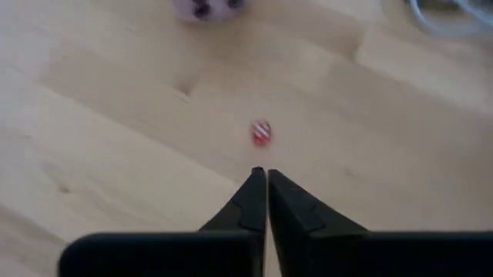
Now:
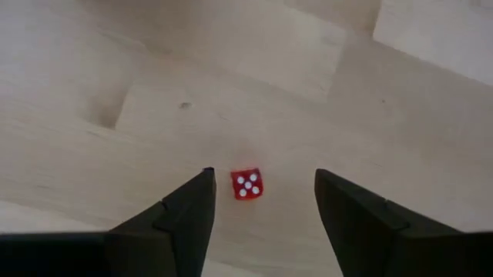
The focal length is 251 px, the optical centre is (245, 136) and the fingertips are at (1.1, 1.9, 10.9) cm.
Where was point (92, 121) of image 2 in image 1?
[177, 90]
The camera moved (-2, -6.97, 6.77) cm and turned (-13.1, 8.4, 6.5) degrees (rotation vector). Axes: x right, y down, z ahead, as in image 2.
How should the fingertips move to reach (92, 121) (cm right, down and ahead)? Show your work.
Match in image 1: (177, 90)
Lens distortion: small
With the camera's turn undone = (177, 90) rotated by (13.1, -8.4, -6.5) degrees = (120, 34)
Shift in y = 34 - 121 = -87 px
Pixels from centre = 34 - 136 = -102 px
Depth = (focal length · move down - pixels from centre · move ahead) / shift = (251 · (-6.97) - (-102) · 6.77) / (-87) = (-1749.47 - (-690.54)) / (-87) = -1058.93 / (-87) = 12.2 cm
Right of the camera = (x - centre x) · depth / focal length = (92 - 245) · 12.2 / 251 = -7.4 cm
Down from the camera = (y - centre y) · depth / focal length = (121 - 136) · 12.2 / 251 = -0.7 cm
Offset = (right, down, depth) - fingertips = (-7.4, -0.7, 12.2) - (1.1, 1.9, 10.9) = (-8.5, -2.6, 1.3) cm
Is that point where the fingertips would close? no
